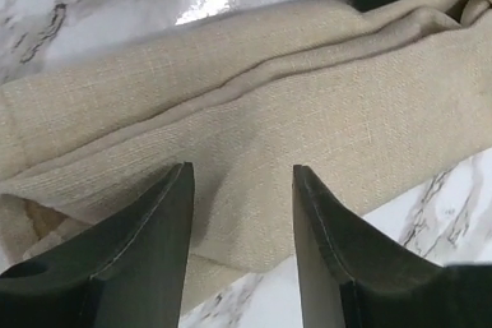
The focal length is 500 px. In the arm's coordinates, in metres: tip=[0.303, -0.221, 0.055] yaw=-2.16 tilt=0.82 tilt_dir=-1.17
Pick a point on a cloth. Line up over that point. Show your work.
Cloth: pixel (377, 97)
Going straight down, the gripper lands at: (215, 160)
Gap right in the picture ≈ 0.067 m
Gap up in the picture ≈ 0.015 m
Picture right, in the arm's axes = (cos(yaw), sin(yaw)) = (cos(-2.16), sin(-2.16)) = (-0.556, -0.831)
Picture up, in the arm's axes = (-sin(yaw), cos(yaw)) = (0.831, -0.556)
Move = gap right × picture right + gap up × picture up = 0.067 × (-0.556, -0.831) + 0.015 × (0.831, -0.556) = (-0.025, -0.064) m
New position = tip + move = (0.303, -0.221) + (-0.025, -0.064) = (0.278, -0.285) m
Length of the move = √((-0.025)² + (-0.064)²) = 0.069 m
Lined up to begin with (within 0.02 m)? 0.069 ≥ 0.02, so no
